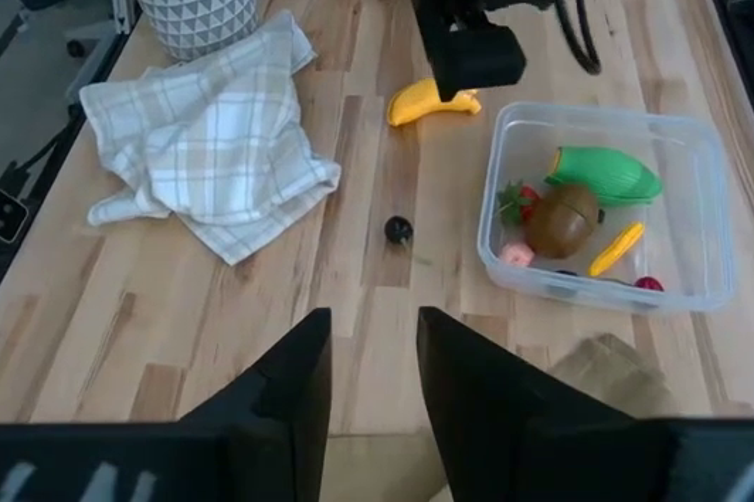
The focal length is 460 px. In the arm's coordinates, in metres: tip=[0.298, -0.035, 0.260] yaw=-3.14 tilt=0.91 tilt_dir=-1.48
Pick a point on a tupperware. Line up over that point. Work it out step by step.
Tupperware: pixel (713, 177)
Where the gripper would land: (391, 459)
Gap right in the image ≈ 0.263 m
Gap up in the image ≈ 0.192 m
Image right, in the arm's axes = (cos(yaw), sin(yaw)) = (cos(-3.14), sin(-3.14)) = (-1.000, -0.002)
Image up, in the arm's axes = (-sin(yaw), cos(yaw)) = (0.002, -1.000)
Move = gap right · image right + gap up · image up = 0.263 · (-1.000, -0.002) + 0.192 · (0.002, -1.000) = (-0.263, -0.193) m
New position = tip + move = (0.298, -0.035) + (-0.263, -0.193) = (0.035, -0.228) m
Distance to move = √((-0.263)² + (-0.193)²) = 0.326 m
Already lined up (within 0.02 m)? 0.326 ≥ 0.02, so no
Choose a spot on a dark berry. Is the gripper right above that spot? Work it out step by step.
Dark berry: pixel (398, 231)
Where the gripper would land: (391, 459)
Gap right in the image ≈ 0.017 m
Gap up in the image ≈ 0.185 m
Image right, in the arm's axes = (cos(yaw), sin(yaw)) = (cos(-3.14), sin(-3.14)) = (-1.000, -0.002)
Image up, in the arm's axes = (-sin(yaw), cos(yaw)) = (0.002, -1.000)
Move = gap right · image right + gap up · image up = 0.017 · (-1.000, -0.002) + 0.185 · (0.002, -1.000) = (-0.017, -0.185) m
New position = tip + move = (0.298, -0.035) + (-0.017, -0.185) = (0.281, -0.220) m
Distance to move = √((-0.017)² + (-0.185)²) = 0.186 m
Lined up (within 0.02 m)? 0.186 ≥ 0.02, so no
